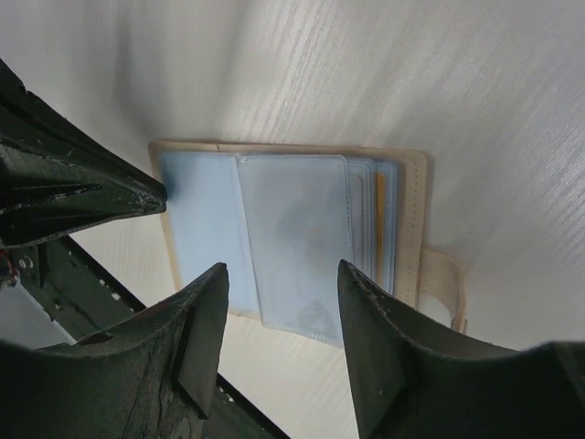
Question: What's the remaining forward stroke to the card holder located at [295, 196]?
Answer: 3.7 cm.

